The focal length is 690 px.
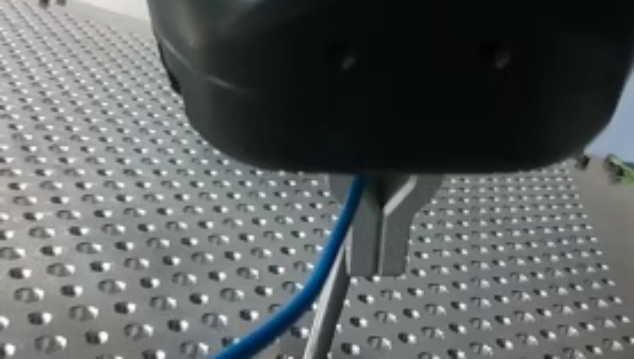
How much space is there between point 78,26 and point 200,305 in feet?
1.373

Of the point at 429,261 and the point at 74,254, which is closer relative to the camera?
the point at 74,254

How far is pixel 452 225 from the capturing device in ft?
1.277

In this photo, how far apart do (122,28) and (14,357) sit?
1.540 ft

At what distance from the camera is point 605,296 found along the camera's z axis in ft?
1.148

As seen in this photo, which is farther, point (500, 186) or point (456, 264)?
point (500, 186)

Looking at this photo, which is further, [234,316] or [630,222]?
[630,222]

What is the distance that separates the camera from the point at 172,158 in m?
0.381

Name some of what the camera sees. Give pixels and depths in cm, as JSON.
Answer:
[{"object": "thin post", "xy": [319, 330], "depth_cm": 21.3}]

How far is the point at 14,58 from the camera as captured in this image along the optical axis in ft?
1.557

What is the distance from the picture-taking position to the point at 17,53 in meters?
0.487

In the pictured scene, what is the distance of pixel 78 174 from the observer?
336 millimetres

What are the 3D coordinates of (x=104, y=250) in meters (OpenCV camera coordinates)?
(-0.084, 0.028, 0.275)

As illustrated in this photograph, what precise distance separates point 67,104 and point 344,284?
27.3cm

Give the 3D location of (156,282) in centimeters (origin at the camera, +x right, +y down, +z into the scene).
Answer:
(-6.1, 3.9, 26.4)

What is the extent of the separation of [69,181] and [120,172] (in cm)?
2.8

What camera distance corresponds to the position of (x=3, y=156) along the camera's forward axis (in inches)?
13.06

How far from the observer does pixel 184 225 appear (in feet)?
1.025
